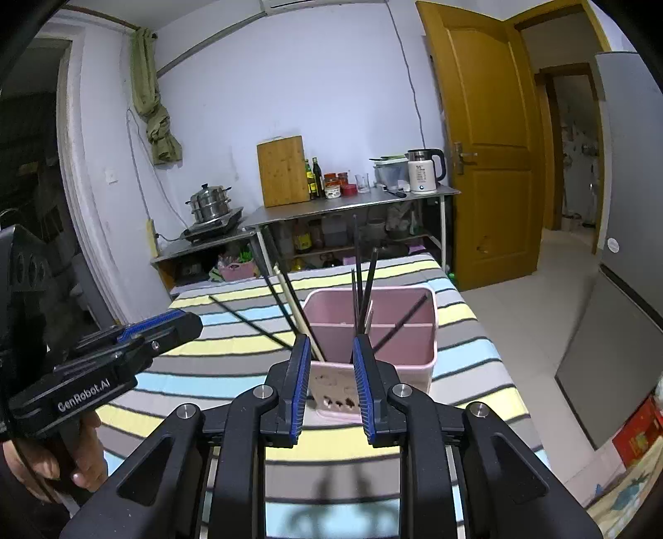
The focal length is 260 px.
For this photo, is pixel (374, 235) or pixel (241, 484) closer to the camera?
pixel (241, 484)
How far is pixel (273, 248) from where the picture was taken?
1.470 meters
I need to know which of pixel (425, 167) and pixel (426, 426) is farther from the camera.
pixel (425, 167)
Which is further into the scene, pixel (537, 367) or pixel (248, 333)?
pixel (537, 367)
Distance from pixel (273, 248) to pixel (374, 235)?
0.640 meters
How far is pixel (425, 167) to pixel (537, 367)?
1.179 meters
